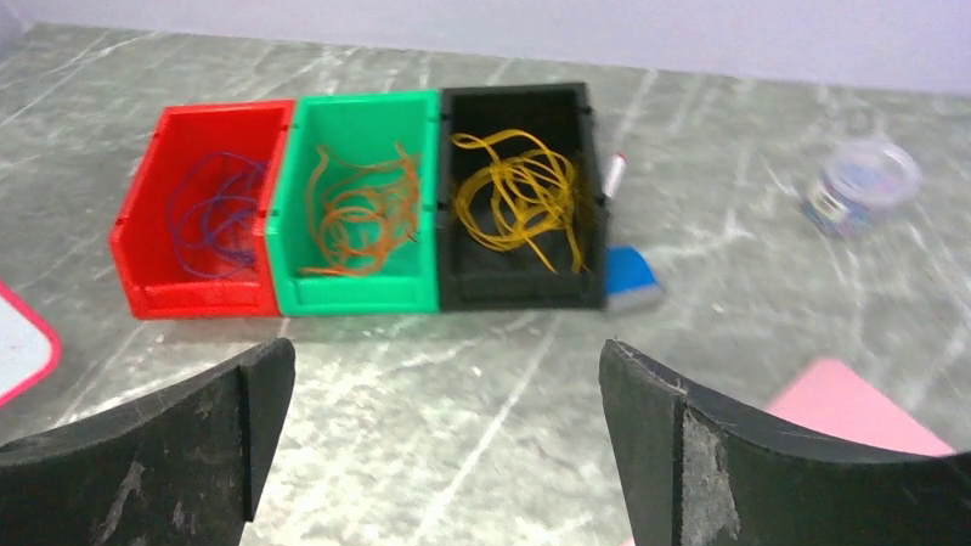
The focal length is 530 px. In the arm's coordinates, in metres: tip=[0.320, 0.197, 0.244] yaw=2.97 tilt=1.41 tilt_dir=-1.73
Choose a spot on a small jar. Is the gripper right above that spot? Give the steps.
Small jar: pixel (863, 181)
Going straight down, the gripper lands at: (485, 498)
Gap right in the image ~ 0.293 m
Gap up in the image ~ 0.213 m
Image right, in the arm's axes = (cos(yaw), sin(yaw)) = (cos(2.97), sin(2.97)) = (-0.985, 0.171)
Image up, in the arm's axes = (-sin(yaw), cos(yaw)) = (-0.171, -0.985)
Move = gap right * image right + gap up * image up = 0.293 * (-0.985, 0.171) + 0.213 * (-0.171, -0.985) = (-0.325, -0.160) m
Target = tip + move = (0.320, 0.197) + (-0.325, -0.160) = (-0.005, 0.037) m
Distance to move = sqrt((-0.325)**2 + (-0.160)**2) = 0.362 m
Lined up (within 0.02 m)? 0.362 >= 0.02, so no
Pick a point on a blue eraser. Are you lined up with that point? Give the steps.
Blue eraser: pixel (631, 277)
Going straight down, the gripper lands at: (485, 498)
Gap right in the image ~ 0.115 m
Gap up in the image ~ 0.153 m
Image right, in the arm's axes = (cos(yaw), sin(yaw)) = (cos(2.97), sin(2.97)) = (-0.985, 0.171)
Image up, in the arm's axes = (-sin(yaw), cos(yaw)) = (-0.171, -0.985)
Move = gap right * image right + gap up * image up = 0.115 * (-0.985, 0.171) + 0.153 * (-0.171, -0.985) = (-0.139, -0.131) m
Target = tip + move = (0.320, 0.197) + (-0.139, -0.131) = (0.181, 0.066) m
Distance to move = sqrt((-0.139)**2 + (-0.131)**2) = 0.191 m
Lined up (within 0.02 m)? 0.191 >= 0.02, so no
